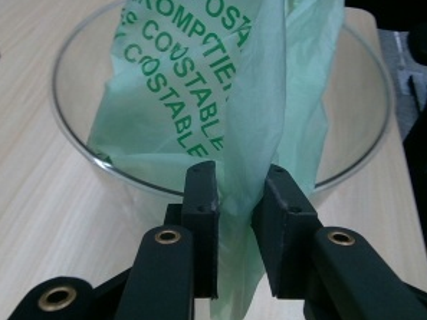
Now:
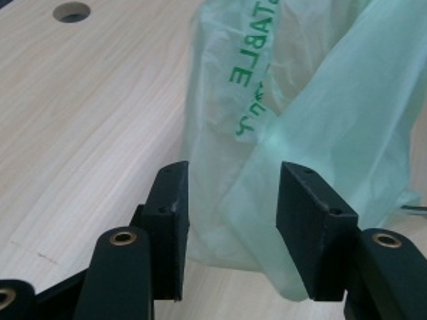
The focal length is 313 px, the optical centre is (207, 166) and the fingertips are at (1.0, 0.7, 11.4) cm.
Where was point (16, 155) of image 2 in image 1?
out of view
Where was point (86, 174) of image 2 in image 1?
[21, 232]
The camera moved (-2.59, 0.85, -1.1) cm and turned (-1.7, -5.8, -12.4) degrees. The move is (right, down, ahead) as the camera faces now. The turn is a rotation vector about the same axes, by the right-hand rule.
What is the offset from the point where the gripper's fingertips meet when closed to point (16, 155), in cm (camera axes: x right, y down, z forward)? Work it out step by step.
In image 1: out of view, so can't triangulate
Estimated depth ≈ 30.0 cm
Right of the camera = (x - centre x) * depth / focal length = (16 - 207) * 30.0 / 313 = -18.3 cm
Down from the camera = (y - centre y) * depth / focal length = (155 - 166) * 30.0 / 313 = -1.1 cm
Offset = (right, down, depth) - fingertips = (-18.3, -1.1, 30.0) - (1.0, 0.7, 11.4) = (-19.3, -1.8, 18.6) cm
Would the fingertips close on that exact spot? no
